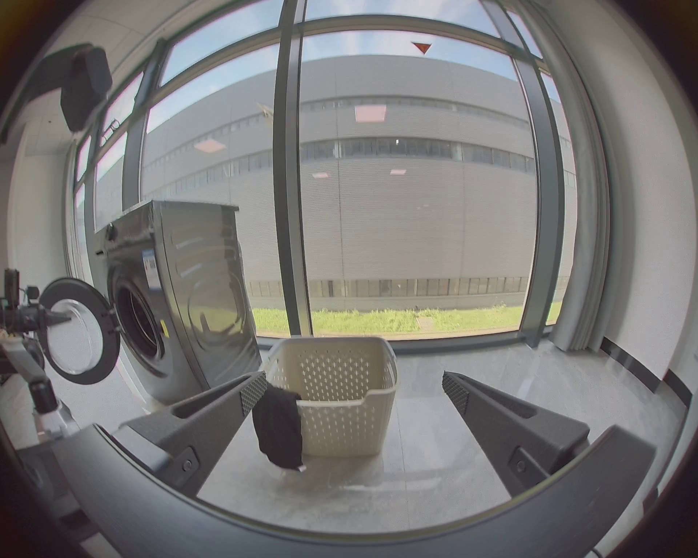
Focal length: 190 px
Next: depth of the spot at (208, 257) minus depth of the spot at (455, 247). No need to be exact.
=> approx. -0.33 meters
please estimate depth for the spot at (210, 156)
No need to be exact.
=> approx. 0.84 meters
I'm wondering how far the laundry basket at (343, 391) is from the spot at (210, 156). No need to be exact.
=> approx. 1.43 meters
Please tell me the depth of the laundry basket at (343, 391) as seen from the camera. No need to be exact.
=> approx. 0.68 meters
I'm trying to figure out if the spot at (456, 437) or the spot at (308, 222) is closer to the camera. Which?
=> the spot at (456, 437)
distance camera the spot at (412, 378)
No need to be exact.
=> approx. 0.84 meters
